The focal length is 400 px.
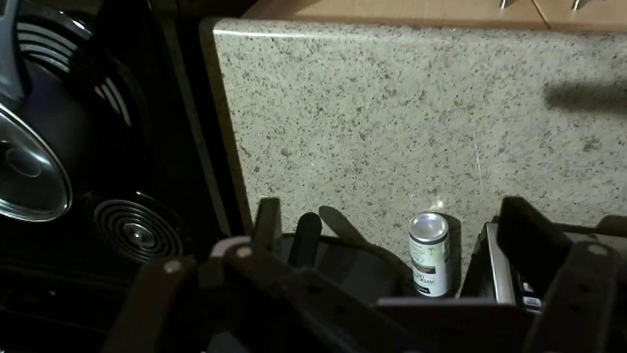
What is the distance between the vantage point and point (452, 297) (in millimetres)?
614

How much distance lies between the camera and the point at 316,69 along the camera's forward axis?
458 millimetres

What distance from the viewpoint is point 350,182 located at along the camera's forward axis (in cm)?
55.5

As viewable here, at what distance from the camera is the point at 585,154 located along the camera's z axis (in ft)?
1.478

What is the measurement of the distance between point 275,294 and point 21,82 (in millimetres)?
412

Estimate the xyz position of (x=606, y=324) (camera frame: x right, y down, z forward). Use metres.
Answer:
(0.059, 0.030, 0.081)

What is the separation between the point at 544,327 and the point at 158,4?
0.432 m

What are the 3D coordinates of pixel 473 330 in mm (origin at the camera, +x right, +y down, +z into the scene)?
(35, 34, 88)

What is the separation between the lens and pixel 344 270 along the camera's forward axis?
0.575m

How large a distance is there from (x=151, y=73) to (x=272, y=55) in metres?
0.135

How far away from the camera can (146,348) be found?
8.1 centimetres

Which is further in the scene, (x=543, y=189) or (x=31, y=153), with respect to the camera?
(x=543, y=189)

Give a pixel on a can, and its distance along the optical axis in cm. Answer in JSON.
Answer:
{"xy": [430, 259], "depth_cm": 54.0}

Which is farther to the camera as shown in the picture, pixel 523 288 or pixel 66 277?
pixel 66 277

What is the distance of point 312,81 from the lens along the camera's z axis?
1.536 ft

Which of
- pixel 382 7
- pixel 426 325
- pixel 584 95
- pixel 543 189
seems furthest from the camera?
pixel 382 7

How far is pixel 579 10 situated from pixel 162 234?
69.2 centimetres

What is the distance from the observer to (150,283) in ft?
0.329
